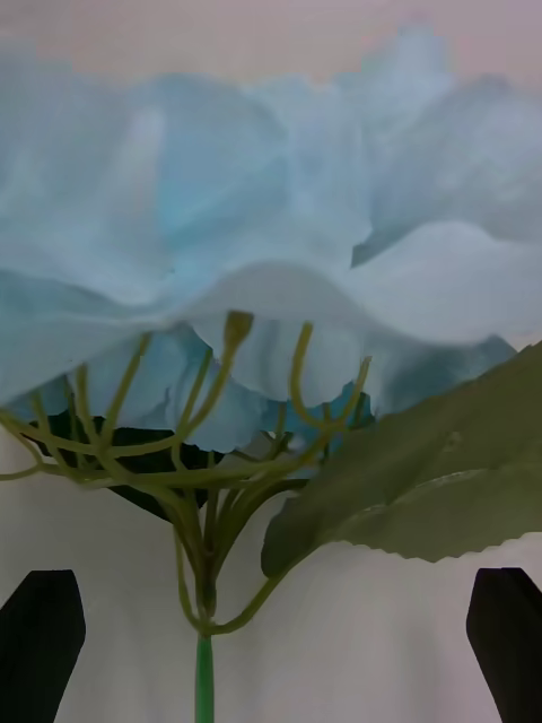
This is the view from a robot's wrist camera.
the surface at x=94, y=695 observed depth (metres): 0.14
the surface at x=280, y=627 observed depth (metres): 0.14
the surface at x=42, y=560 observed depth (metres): 0.14
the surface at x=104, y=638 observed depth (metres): 0.14
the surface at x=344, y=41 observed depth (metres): 0.17
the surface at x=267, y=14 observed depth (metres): 0.18
